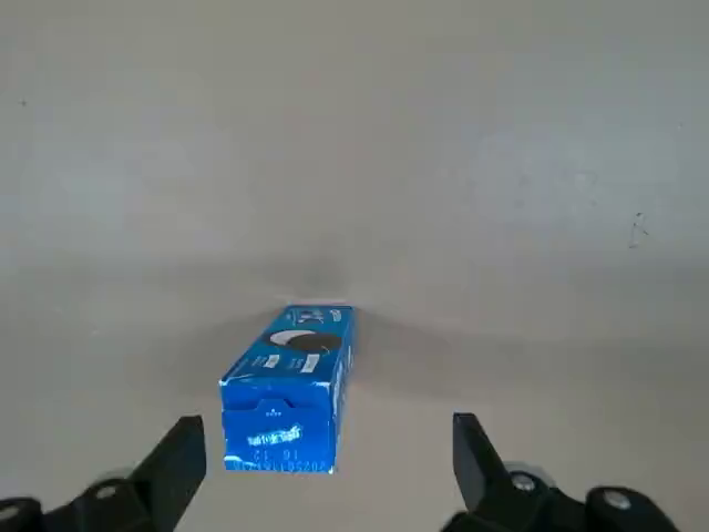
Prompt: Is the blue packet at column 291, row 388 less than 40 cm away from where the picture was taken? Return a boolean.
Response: true

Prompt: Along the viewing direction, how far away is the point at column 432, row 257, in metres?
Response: 0.389 m

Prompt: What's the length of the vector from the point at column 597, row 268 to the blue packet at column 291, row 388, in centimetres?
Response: 30.0 cm

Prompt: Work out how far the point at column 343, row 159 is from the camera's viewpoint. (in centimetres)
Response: 38.4 cm

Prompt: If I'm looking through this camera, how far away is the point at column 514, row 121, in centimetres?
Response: 37.2 cm

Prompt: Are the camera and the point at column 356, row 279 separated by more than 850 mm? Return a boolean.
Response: false

